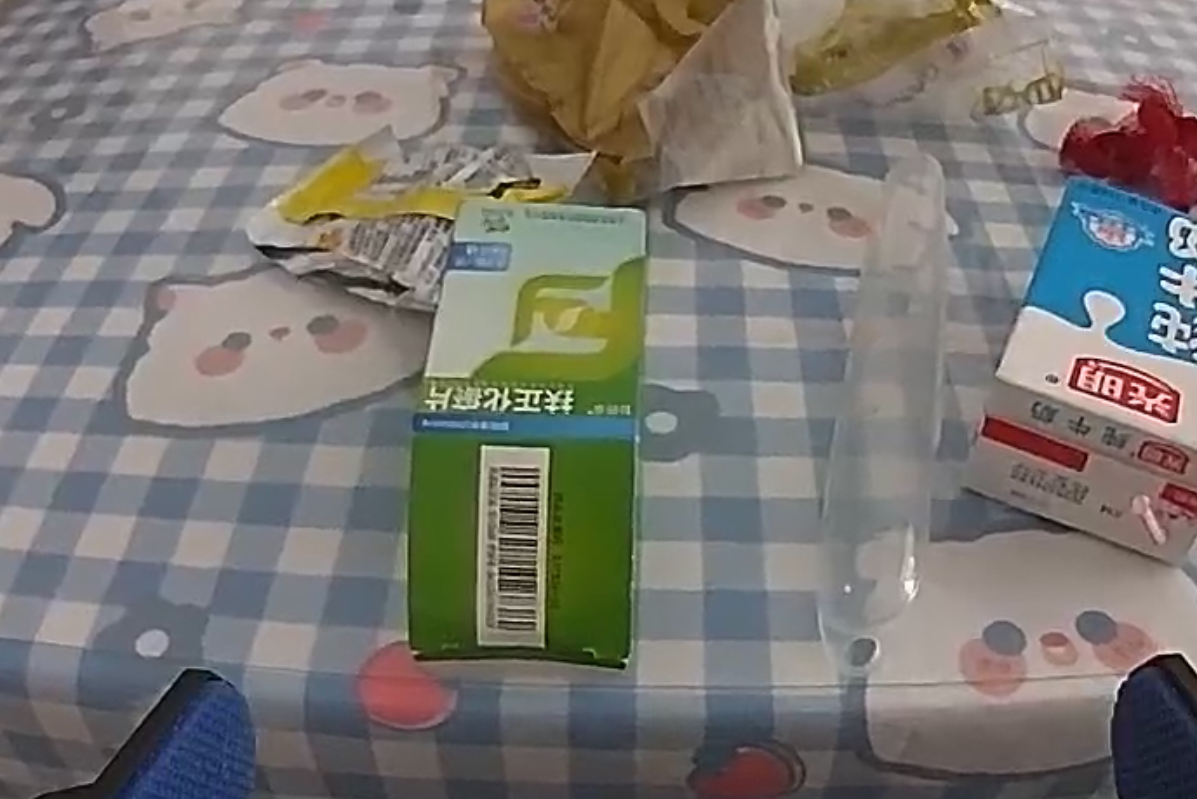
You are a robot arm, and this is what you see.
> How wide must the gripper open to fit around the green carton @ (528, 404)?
4.7 cm
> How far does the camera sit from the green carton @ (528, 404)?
22.5 cm
